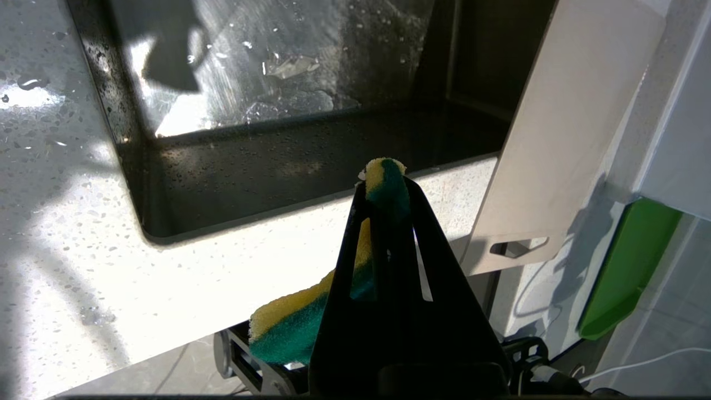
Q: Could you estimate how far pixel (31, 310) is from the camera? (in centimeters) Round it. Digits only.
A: 24
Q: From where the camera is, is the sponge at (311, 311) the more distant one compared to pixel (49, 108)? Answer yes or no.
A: No
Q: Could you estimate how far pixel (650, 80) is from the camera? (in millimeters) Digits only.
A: 529
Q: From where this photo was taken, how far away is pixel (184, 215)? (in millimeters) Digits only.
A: 308
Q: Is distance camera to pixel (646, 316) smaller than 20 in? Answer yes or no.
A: No
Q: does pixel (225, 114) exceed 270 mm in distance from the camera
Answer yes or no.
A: Yes
